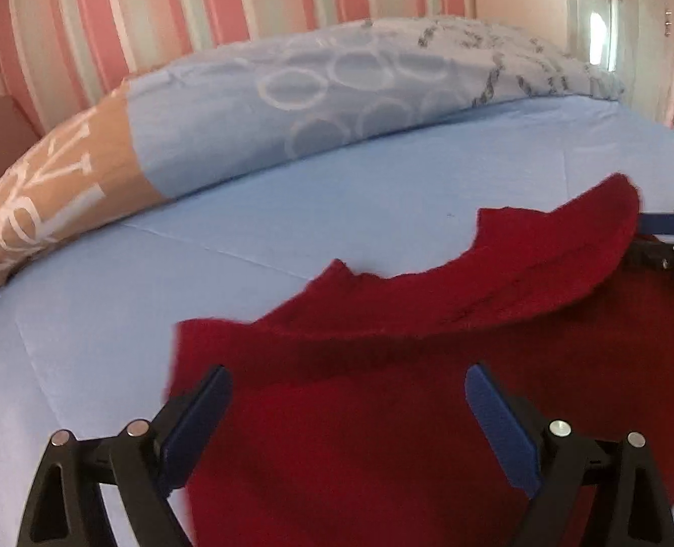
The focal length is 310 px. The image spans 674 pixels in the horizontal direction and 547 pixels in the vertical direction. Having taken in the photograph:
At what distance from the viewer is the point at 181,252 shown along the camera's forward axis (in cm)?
31.6

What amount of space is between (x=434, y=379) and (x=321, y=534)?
4.15 inches

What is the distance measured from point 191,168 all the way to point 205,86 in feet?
0.417

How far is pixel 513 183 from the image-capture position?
31.0cm

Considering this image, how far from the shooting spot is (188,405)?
0.081 m

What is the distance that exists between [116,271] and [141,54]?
1169mm

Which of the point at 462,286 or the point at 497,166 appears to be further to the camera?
the point at 497,166

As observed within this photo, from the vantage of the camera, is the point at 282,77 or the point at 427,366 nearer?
the point at 427,366

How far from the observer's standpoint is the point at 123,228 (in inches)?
15.10

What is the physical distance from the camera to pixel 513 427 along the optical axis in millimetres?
70

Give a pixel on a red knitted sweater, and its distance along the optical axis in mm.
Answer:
(397, 429), 148 mm

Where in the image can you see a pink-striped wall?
(145,0)

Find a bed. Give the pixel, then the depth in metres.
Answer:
(225, 227), 0.331 metres

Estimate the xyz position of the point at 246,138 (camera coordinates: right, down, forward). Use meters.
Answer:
(-0.119, -0.176, 0.368)

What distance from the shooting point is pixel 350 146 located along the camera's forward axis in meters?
0.418

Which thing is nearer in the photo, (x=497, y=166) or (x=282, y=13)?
(x=497, y=166)

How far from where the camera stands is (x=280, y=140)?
38.1 centimetres

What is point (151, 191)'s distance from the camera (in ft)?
1.215

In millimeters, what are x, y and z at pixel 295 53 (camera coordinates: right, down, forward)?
(-64, -325, 374)

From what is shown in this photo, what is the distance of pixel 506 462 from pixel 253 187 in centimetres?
38.7
